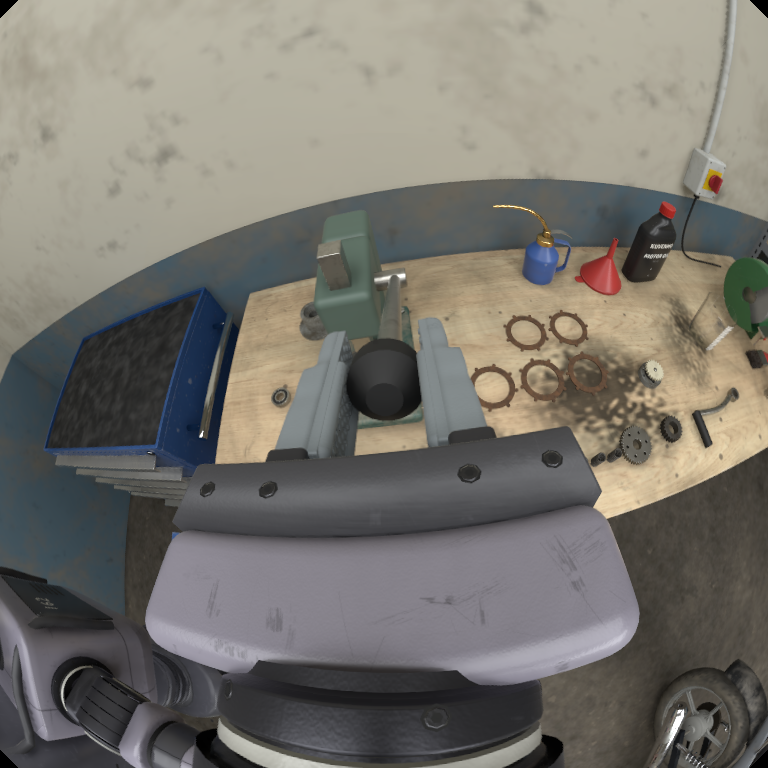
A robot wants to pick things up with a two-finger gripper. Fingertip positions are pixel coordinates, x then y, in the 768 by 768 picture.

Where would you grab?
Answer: [[660, 414], [677, 447]]

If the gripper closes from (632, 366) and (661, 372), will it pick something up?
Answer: Yes

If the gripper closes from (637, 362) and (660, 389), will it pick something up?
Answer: Yes

